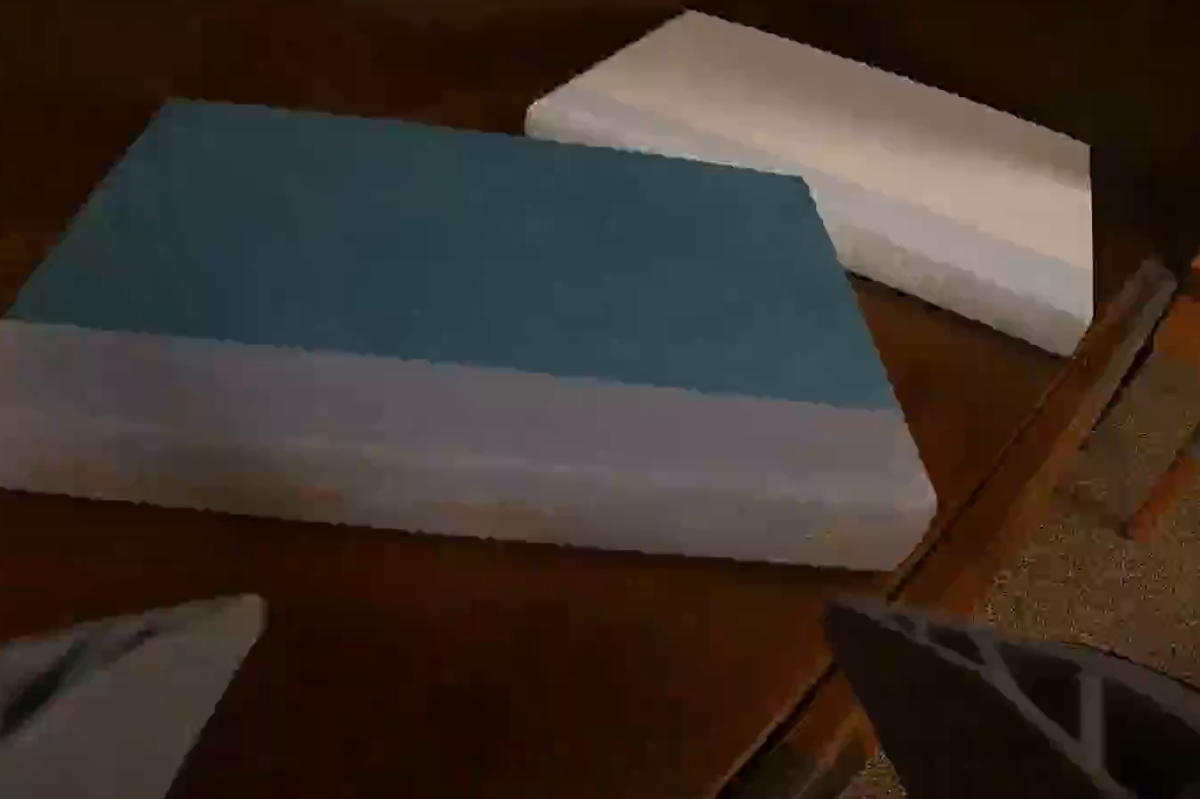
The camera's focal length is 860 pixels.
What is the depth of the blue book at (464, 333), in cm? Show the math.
Physical size ≈ 24.0 cm
Endpoints: (25, 284), (888, 381)
Size in the image = √((888 - 25)² + (381 - 284)²) = 868 px
Distance from the camera = focal length · physical size / size in the image = 860 · 24.0 / 868 = 23.8 cm
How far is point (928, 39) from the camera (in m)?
0.47
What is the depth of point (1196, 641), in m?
1.17
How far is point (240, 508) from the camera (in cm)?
20.7
